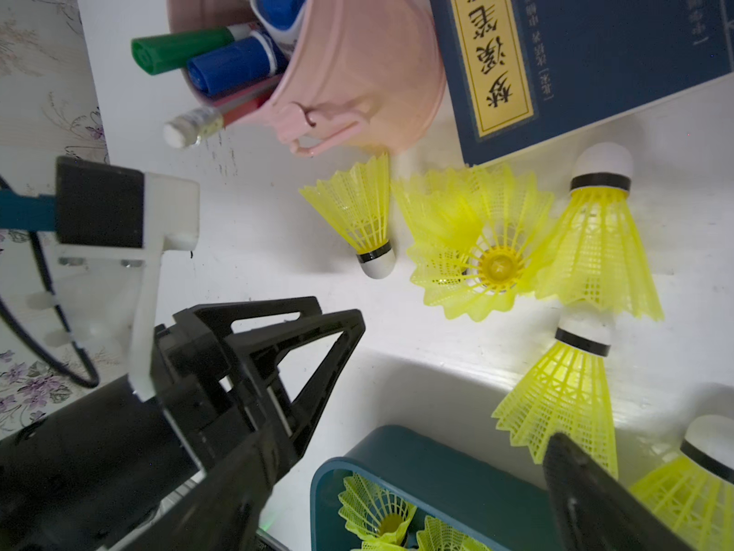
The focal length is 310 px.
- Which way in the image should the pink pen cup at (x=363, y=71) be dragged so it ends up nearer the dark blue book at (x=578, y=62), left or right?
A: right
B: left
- A: right
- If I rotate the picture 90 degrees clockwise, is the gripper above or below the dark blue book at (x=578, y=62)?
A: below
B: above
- B: above
